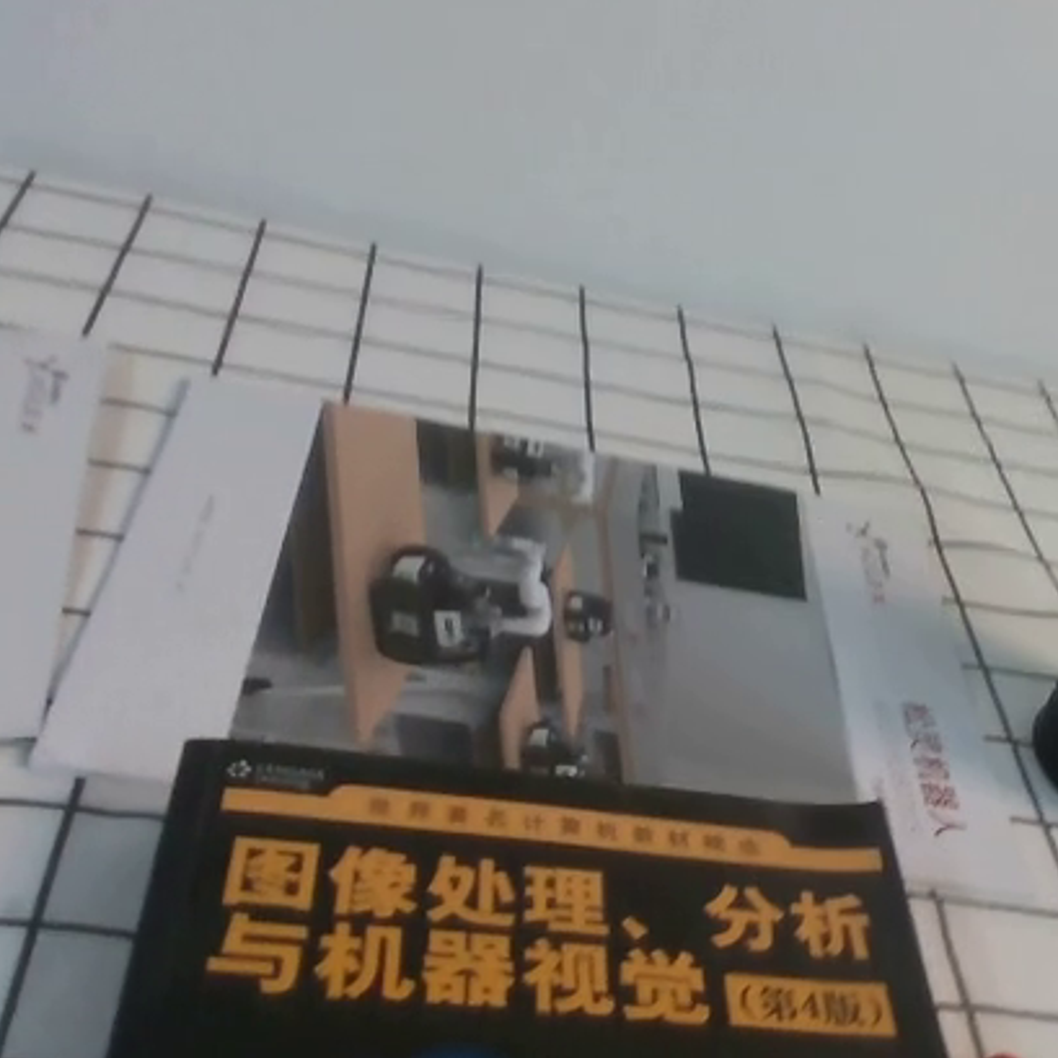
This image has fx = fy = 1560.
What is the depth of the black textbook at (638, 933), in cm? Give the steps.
True size ≈ 17.6 cm
Edges: (138, 933), (914, 933)
Size in pixels = 914 - 138 = 776 px
Distance = focal length · true size / size in pixels = 1560 · 17.6 / 776 = 35.4 cm
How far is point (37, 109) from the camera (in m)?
0.613
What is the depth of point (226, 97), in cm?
61.9
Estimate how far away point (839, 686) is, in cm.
50.5
